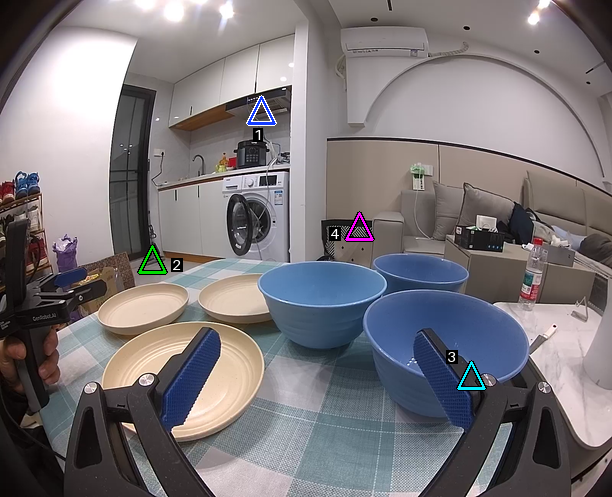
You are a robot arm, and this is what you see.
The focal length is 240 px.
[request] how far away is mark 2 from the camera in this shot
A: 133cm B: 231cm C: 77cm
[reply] B
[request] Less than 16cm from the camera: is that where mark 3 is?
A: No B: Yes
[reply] B
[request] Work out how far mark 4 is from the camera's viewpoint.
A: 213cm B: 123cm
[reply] A
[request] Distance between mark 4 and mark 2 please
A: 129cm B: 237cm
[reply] B
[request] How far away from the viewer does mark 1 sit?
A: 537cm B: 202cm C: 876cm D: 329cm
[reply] B
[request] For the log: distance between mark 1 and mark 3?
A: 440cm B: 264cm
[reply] B
